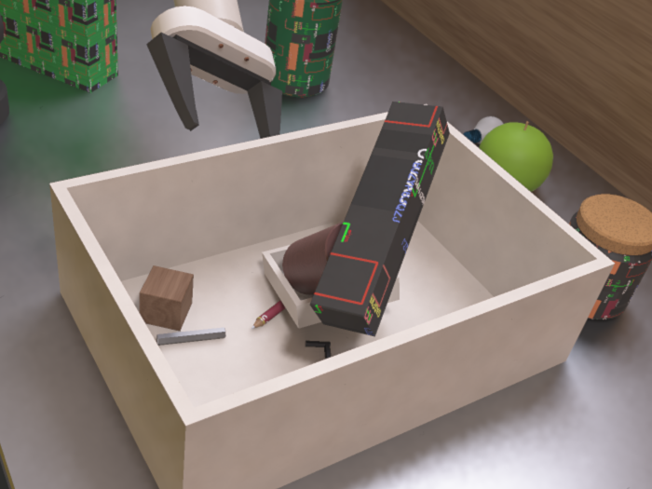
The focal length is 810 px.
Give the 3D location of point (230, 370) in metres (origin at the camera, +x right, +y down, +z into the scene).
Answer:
(-0.080, 0.105, 0.676)

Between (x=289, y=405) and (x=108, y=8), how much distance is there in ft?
1.975

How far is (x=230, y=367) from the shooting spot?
2.226 feet

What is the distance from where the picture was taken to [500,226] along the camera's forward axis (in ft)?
2.496

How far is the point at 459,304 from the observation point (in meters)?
0.779

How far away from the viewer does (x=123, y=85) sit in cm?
100.0

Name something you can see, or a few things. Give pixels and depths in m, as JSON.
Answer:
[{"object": "box", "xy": [381, 219], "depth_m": 0.623}, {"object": "block", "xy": [166, 297], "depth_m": 0.679}]

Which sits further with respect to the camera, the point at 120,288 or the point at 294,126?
the point at 294,126

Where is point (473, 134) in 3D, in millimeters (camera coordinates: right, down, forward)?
(177, -131, 979)

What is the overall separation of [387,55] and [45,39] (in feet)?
1.527

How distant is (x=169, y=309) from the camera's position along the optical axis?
68.6 cm

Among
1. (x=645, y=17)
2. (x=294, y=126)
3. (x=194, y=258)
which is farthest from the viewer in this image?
(x=294, y=126)

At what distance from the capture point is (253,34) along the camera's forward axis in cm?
115.1

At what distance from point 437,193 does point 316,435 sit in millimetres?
334

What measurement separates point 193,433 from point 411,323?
0.991 ft

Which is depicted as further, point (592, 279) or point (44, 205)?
point (44, 205)

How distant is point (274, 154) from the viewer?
741mm

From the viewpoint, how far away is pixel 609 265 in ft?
2.186
